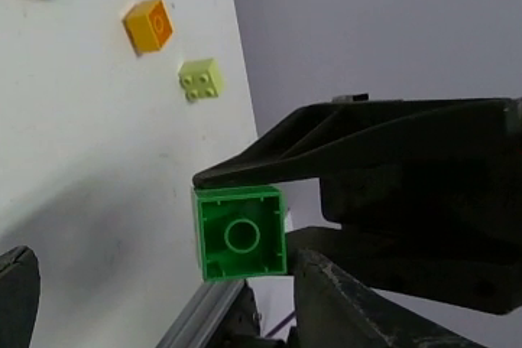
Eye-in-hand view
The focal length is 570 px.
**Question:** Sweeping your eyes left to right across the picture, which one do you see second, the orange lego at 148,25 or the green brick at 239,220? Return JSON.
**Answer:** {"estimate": "the green brick"}

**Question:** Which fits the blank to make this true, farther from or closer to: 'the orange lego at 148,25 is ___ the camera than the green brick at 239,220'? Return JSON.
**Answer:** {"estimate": "farther from"}

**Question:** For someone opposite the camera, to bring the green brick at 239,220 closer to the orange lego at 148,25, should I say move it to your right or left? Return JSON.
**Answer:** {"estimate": "right"}

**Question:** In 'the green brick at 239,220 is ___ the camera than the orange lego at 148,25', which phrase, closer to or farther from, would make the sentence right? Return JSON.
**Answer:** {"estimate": "closer to"}

